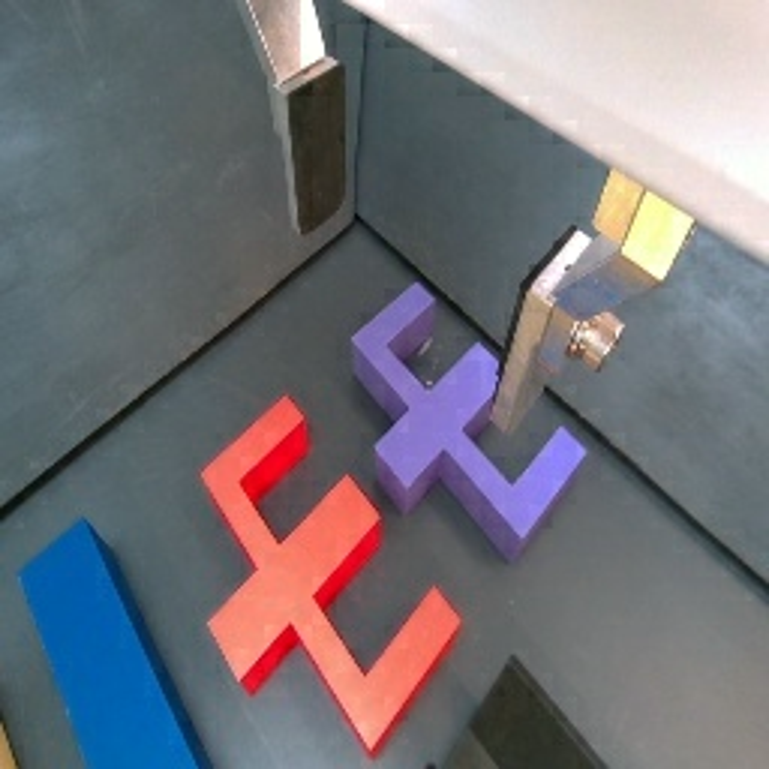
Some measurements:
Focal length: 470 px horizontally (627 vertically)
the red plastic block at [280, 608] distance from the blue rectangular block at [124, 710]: 80 mm
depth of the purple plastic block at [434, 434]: 303 mm
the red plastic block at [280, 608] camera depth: 253 mm
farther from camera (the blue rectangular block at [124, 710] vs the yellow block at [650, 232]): the blue rectangular block
